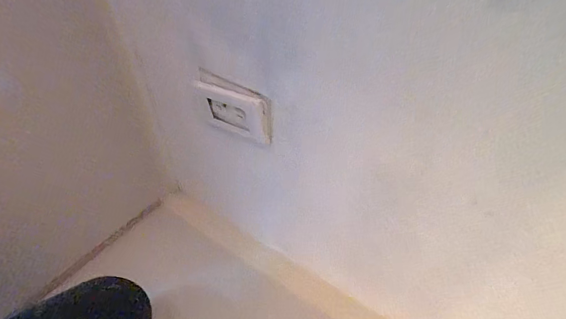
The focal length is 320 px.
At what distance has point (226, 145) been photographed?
0.532 m

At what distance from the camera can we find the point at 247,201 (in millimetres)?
578

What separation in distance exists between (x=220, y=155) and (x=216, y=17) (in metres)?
0.282

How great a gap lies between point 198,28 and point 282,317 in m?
0.473

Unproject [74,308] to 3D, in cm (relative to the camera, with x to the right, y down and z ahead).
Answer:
(-27.8, 20.0, 43.5)

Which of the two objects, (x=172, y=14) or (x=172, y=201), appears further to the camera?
(x=172, y=201)

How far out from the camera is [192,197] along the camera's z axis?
63.1 cm

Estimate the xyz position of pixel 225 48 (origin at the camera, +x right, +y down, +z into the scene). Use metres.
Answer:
(-0.065, -0.126, 0.369)

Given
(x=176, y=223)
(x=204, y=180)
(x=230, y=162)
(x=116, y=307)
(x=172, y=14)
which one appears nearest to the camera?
(x=172, y=14)

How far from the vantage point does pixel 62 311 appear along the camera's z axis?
42.8 cm

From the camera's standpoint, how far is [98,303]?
44.7 centimetres

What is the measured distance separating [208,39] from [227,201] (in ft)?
1.025

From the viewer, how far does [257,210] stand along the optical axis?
58.0 cm

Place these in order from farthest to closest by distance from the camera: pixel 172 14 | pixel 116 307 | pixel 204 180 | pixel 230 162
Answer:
pixel 204 180 > pixel 230 162 > pixel 116 307 > pixel 172 14

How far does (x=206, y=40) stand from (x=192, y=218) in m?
0.379

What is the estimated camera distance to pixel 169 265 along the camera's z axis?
0.677 metres

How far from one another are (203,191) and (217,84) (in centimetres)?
24.4

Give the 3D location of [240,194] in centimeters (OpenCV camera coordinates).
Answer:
(-7.5, 6.2, 57.8)

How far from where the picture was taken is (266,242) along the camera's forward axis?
1.946 feet

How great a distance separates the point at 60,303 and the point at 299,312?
35.6cm

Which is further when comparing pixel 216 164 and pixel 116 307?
pixel 216 164

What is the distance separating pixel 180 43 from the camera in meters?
0.437

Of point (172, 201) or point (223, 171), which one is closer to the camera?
point (223, 171)
